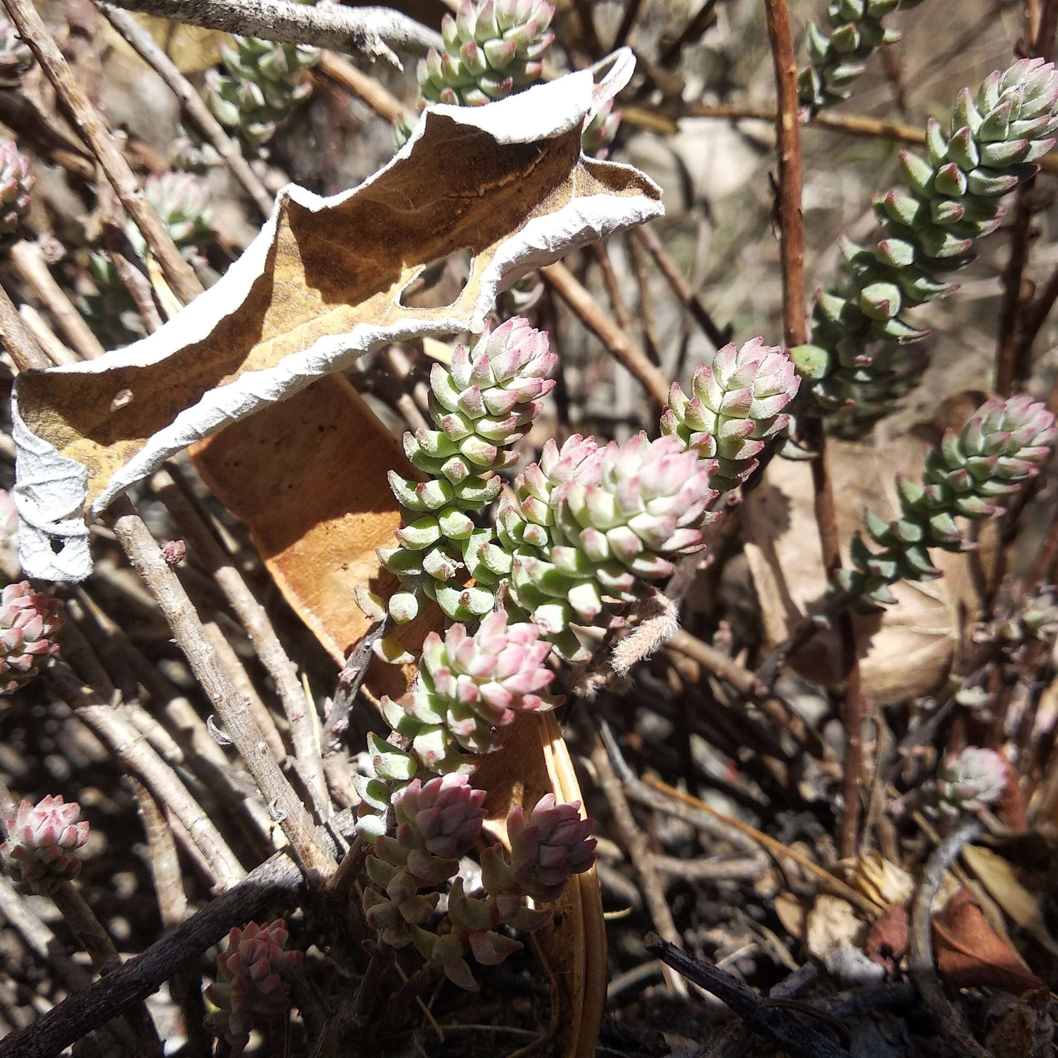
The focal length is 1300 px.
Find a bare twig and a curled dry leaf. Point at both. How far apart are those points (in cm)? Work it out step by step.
Bare twig: at (219, 688), depth ~ 16.8 cm
Curled dry leaf: at (324, 298), depth ~ 16.6 cm
Offset across the image ~ 5.2 cm
Depth offset = 16.8 - 16.6 = 0.2 cm
Straight-line distance = sqrt(offset across the image**2 + depth offset**2) = sqrt(5.2**2 + 0.2**2) = 5.2 cm
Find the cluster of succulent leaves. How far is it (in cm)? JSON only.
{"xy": [259, 87], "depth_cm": 21.2}
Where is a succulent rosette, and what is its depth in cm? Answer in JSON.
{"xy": [472, 691], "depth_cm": 14.1}
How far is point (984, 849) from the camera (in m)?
0.21
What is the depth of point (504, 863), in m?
0.15
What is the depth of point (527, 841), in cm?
14.4
